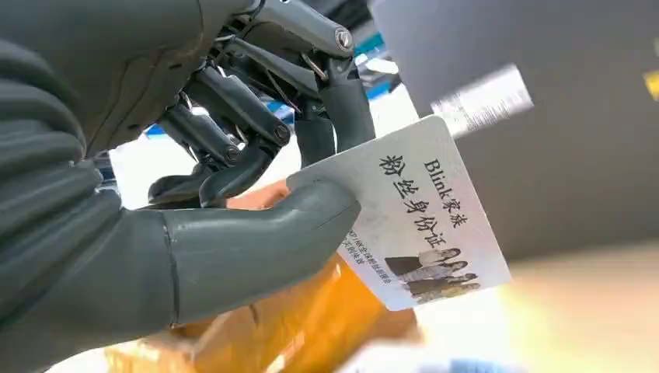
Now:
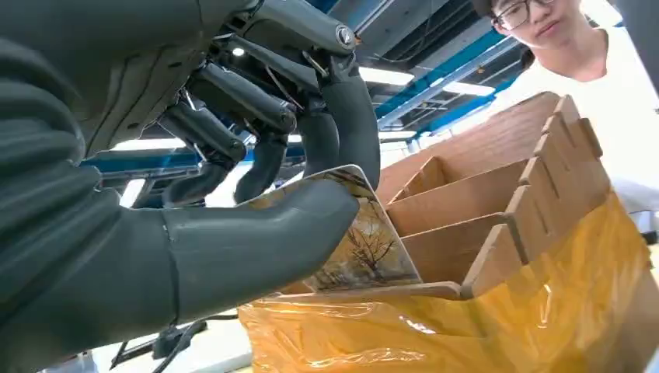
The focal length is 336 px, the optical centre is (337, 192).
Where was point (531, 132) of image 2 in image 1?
hidden
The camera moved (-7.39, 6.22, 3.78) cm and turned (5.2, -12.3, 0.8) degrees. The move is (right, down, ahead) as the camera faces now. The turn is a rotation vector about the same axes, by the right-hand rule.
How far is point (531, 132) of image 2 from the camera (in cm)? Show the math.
Match in image 1: hidden, so can't triangulate
Estimated depth ~ 19.9 cm
